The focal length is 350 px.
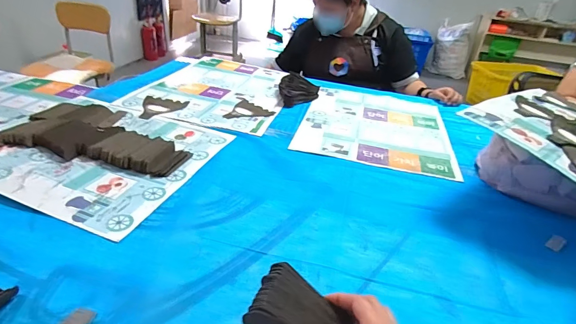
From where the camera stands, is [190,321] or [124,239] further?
[124,239]

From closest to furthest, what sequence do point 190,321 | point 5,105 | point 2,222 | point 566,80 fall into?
1. point 190,321
2. point 2,222
3. point 5,105
4. point 566,80

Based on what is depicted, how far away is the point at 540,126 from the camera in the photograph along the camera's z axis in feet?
2.039

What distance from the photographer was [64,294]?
443 millimetres

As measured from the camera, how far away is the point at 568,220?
25.45 inches

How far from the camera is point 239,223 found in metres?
0.578

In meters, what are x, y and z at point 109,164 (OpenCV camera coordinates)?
(-0.344, 0.005, 0.678)

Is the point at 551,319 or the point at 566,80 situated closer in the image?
the point at 551,319

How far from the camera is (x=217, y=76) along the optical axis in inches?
45.28

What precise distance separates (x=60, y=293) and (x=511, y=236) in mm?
689

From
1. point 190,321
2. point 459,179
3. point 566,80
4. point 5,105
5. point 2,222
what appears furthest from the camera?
point 566,80

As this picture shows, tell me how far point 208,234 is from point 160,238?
0.228ft

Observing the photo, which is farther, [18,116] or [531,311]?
[18,116]

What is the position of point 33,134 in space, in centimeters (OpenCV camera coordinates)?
(-50.0, -5.5, 69.2)

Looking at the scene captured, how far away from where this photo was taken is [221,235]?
21.67 inches

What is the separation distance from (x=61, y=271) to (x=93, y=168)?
24.7 cm

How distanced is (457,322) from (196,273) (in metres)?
0.348

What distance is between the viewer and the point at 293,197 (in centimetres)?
64.4

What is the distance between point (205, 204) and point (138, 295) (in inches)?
7.51

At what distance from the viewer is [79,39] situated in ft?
6.744

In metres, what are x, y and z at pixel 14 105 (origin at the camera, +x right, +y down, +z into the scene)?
(-0.667, -0.139, 0.861)

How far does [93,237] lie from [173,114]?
1.407ft

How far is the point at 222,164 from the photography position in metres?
0.717
